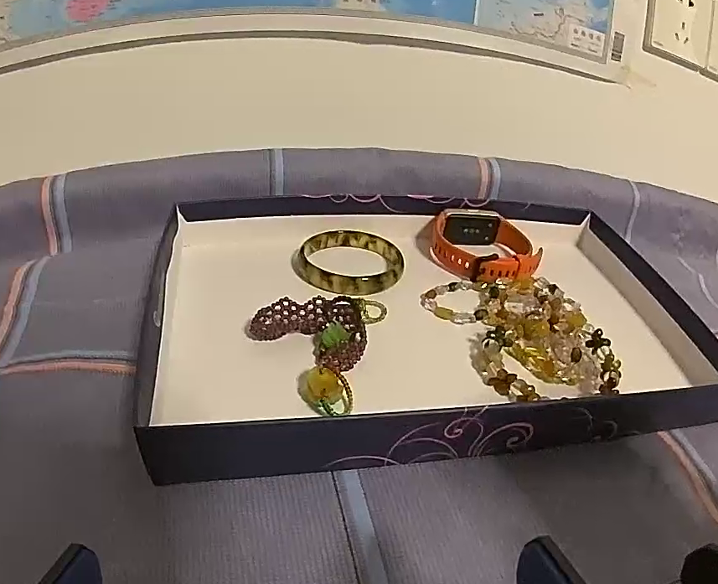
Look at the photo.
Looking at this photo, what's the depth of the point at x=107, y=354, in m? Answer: 0.228m.
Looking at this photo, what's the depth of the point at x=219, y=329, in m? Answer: 0.248m.
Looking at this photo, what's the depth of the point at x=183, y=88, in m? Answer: 0.346m.
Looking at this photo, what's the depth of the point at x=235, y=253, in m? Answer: 0.310m.
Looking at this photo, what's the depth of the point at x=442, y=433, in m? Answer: 0.184m.
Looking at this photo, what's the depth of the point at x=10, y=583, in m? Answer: 0.122m.
